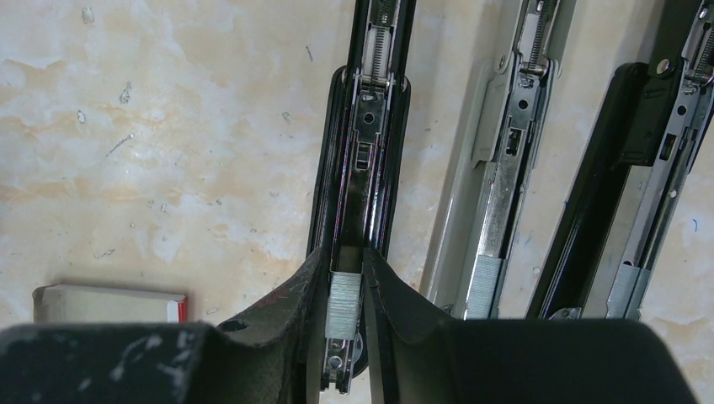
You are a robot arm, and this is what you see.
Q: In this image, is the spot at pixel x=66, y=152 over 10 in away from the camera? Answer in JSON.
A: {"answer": false}
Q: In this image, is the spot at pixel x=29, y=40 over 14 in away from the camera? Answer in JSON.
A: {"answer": false}
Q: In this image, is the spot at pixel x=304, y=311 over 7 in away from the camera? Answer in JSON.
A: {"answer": false}
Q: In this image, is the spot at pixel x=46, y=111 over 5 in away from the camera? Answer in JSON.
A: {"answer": true}
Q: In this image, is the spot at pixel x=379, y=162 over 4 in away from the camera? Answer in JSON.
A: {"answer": true}
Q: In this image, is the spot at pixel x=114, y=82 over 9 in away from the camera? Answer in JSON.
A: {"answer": false}
